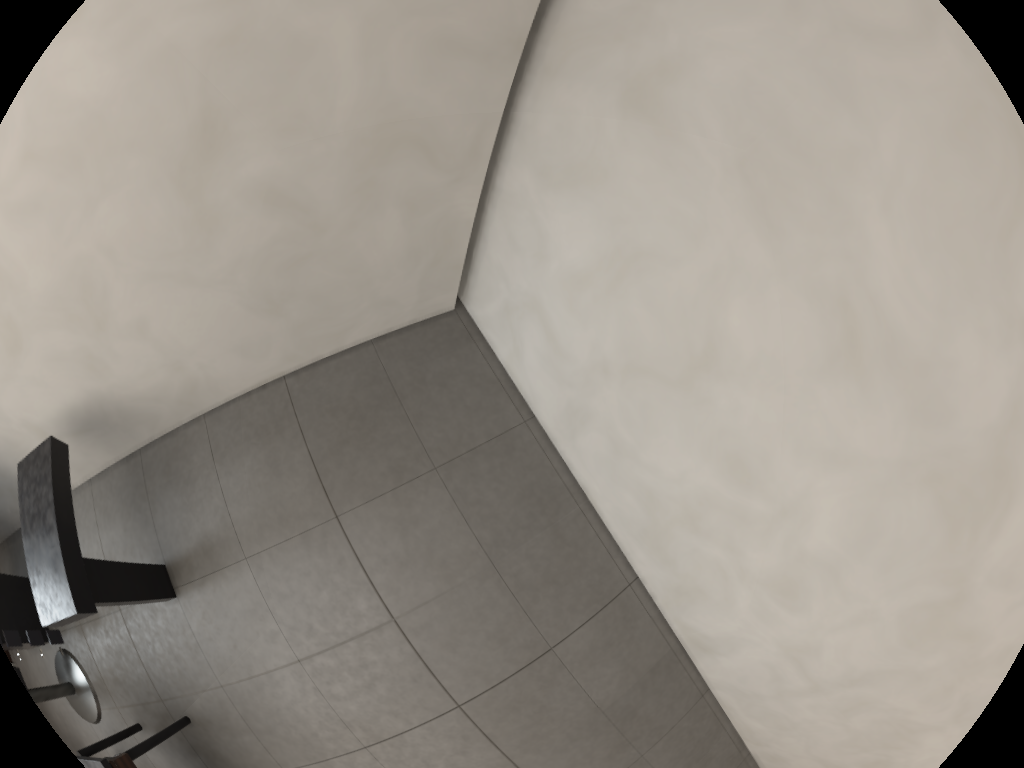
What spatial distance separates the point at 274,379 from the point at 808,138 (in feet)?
8.296

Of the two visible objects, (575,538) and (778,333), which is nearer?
(778,333)

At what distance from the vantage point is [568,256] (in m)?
1.323

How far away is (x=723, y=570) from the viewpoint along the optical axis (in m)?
1.176

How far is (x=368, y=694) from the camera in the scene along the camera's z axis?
3.712ft

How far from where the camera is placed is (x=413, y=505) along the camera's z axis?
1672mm

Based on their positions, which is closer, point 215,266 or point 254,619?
point 215,266

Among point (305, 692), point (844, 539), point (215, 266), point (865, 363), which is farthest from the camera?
point (305, 692)

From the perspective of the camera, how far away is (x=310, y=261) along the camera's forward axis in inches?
49.51

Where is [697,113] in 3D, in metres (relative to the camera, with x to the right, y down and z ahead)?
(0.501, -0.731, 0.636)

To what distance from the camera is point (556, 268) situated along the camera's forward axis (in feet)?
4.638

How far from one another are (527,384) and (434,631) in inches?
57.78

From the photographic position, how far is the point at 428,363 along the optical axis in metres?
2.062

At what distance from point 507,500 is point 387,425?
77.9cm

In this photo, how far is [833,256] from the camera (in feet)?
1.727

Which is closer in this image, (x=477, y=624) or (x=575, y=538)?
(x=477, y=624)

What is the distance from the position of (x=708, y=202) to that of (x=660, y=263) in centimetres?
26.8

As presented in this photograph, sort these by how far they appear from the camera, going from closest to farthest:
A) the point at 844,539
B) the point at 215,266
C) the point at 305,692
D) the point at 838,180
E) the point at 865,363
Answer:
the point at 838,180
the point at 865,363
the point at 844,539
the point at 215,266
the point at 305,692

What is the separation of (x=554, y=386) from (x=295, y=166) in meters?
1.541

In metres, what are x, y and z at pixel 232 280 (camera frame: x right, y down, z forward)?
(-1.143, -0.423, 1.046)

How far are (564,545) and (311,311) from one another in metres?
1.834

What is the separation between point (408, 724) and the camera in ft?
3.598

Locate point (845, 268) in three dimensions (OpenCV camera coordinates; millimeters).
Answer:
(785, -272, 510)
